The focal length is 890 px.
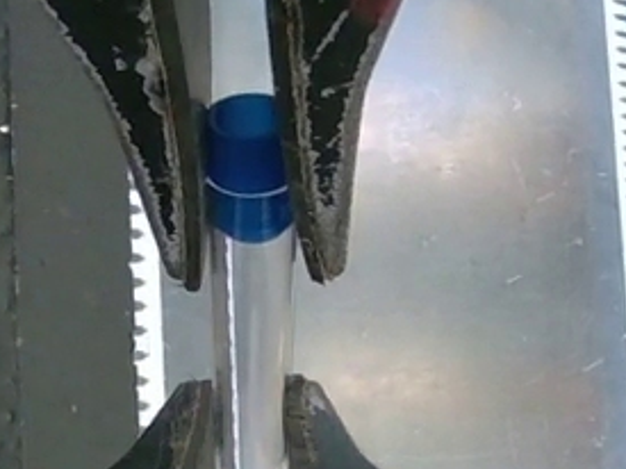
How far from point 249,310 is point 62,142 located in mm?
278

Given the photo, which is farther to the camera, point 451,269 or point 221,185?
point 451,269

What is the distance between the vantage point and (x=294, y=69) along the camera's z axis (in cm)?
8.7

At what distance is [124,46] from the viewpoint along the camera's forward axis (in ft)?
0.274

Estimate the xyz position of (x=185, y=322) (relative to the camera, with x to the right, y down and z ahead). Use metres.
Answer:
(-0.059, 0.041, 0.407)

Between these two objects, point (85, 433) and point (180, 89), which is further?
point (85, 433)

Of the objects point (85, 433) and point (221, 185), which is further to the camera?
point (85, 433)

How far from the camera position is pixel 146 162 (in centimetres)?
9.8

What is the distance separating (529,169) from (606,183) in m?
0.075

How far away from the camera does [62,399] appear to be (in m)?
0.365

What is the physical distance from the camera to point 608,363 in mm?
582

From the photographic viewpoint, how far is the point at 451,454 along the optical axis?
0.492m

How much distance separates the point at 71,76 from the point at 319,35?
327mm

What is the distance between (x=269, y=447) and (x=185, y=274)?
38mm

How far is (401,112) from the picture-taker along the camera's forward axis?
0.503 meters

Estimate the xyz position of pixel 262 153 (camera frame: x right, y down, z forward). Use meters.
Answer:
(-0.006, -0.009, 0.106)

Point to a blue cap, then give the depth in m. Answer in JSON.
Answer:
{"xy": [244, 178], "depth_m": 0.108}

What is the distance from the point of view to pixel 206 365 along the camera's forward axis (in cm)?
41.0
